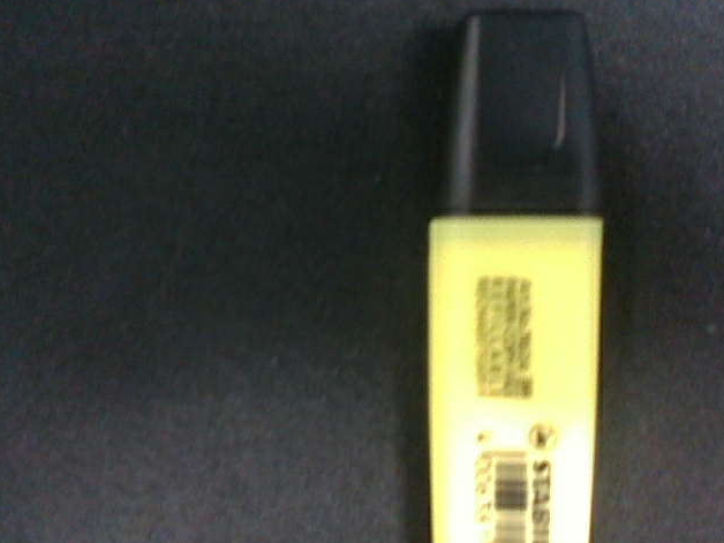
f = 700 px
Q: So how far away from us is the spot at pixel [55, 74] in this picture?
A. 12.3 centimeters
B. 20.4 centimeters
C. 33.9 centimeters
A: A. 12.3 centimeters
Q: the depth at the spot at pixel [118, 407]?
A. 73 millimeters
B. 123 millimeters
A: B. 123 millimeters
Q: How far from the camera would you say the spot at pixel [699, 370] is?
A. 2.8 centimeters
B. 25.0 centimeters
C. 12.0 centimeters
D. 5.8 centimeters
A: C. 12.0 centimeters
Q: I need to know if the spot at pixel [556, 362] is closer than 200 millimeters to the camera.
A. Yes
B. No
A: A. Yes
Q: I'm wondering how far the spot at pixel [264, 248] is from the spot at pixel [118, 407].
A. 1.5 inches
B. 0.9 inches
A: A. 1.5 inches
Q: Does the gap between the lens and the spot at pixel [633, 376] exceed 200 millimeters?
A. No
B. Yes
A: A. No
